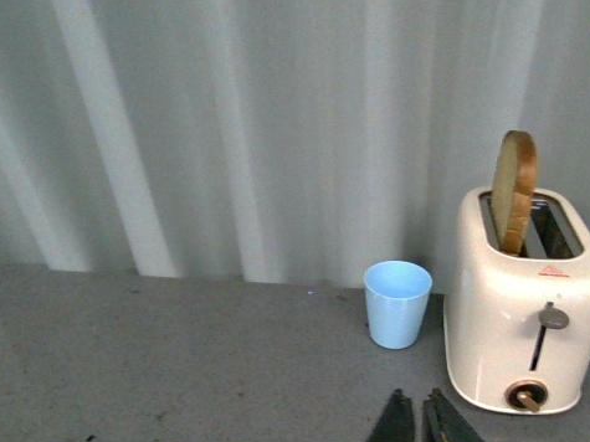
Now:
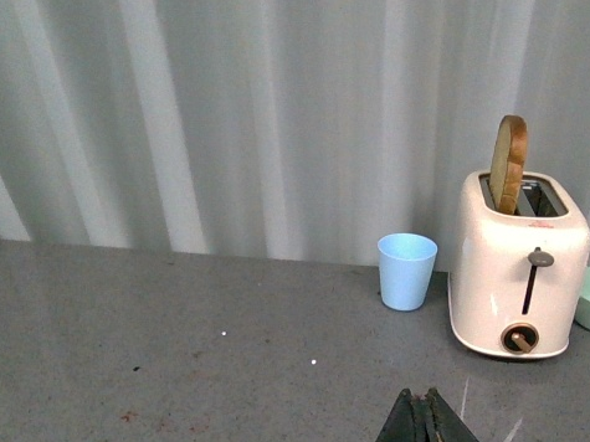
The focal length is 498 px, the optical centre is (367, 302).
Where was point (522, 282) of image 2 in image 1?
[530, 338]
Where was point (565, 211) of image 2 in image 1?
[580, 248]
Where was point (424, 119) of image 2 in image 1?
[414, 129]
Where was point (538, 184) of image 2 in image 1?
[546, 204]
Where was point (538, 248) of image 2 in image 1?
[550, 304]
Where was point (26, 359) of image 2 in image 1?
out of view
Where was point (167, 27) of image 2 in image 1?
[107, 28]
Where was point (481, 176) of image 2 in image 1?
[481, 196]
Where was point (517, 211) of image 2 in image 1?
[524, 248]
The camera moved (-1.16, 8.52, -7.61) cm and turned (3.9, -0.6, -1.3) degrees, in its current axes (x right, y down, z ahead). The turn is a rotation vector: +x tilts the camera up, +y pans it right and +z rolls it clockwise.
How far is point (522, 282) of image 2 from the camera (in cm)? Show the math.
Same point in image 1: (530, 338)
Lens distortion: small
Corrected for the turn = (530, 338) rotated by (-3.9, 0.6, 1.3) degrees = (536, 376)
Shift in y = 376 - 282 = 94 px
Pixels from centre = 376 - 302 = 74 px
Depth = (focal length * move down - pixels from centre * move ahead) / shift = (498 * 8.52 - 74 * (-7.61)) / 94 = (4242.96 - (-563.14)) / 94 = 4806.1 / 94 = 51.1 cm
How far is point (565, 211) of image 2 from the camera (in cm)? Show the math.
Same point in image 1: (580, 248)
Lens distortion: small
Corrected for the turn = (580, 248) rotated by (-3.9, 0.6, 1.3) degrees = (586, 287)
Shift in y = 287 - 211 = 76 px
Pixels from centre = 287 - 302 = -15 px
Depth = (focal length * move down - pixels from centre * move ahead) / shift = (498 * 8.52 - (-15) * (-7.61)) / 76 = (4242.96 - 114.15) / 76 = 4128.81 / 76 = 54.3 cm
